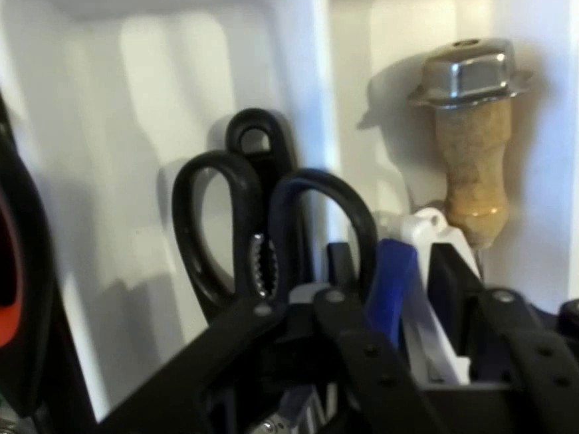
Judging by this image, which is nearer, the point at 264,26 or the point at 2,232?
the point at 2,232

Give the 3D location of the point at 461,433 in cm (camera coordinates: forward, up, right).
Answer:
(8.3, -3.7, 3.0)

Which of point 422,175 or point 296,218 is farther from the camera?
point 422,175

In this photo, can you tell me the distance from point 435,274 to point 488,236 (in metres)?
0.053

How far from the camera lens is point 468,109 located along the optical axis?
179 millimetres

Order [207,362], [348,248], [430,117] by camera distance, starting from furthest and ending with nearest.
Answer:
[430,117] → [348,248] → [207,362]

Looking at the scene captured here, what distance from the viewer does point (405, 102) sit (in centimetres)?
20.5

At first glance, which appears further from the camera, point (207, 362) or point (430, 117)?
point (430, 117)

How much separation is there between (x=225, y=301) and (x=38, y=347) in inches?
2.55

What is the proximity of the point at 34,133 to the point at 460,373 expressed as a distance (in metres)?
0.181

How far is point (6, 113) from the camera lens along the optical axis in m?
0.147

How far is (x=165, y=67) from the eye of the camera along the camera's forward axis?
0.185 metres

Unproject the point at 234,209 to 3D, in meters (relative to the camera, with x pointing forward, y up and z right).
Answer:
(0.176, 0.003, -0.020)

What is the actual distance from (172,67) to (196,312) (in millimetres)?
101

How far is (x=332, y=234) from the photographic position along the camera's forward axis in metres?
0.167

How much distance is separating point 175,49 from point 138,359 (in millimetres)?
125

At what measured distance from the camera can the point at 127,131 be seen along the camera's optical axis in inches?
7.37

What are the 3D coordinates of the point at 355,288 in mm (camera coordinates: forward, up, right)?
(142, -21, 19)

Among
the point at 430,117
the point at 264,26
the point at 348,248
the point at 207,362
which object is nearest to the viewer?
the point at 207,362

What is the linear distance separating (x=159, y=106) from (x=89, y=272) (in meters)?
0.067

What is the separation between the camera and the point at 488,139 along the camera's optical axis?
0.607ft

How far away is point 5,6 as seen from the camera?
0.476ft

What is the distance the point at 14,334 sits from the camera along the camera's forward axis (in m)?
0.153
